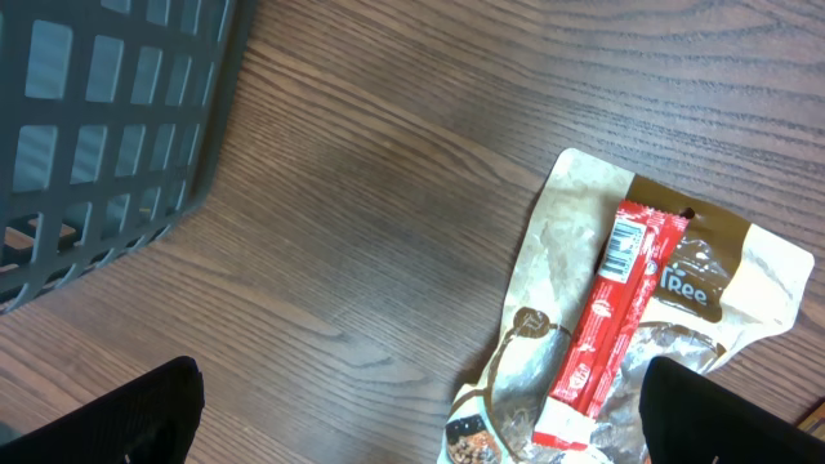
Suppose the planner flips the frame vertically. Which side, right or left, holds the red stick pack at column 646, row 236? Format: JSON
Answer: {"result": "right"}
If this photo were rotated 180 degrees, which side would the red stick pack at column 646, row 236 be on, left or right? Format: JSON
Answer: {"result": "left"}
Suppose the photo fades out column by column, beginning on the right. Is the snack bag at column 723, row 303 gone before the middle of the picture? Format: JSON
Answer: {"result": "yes"}
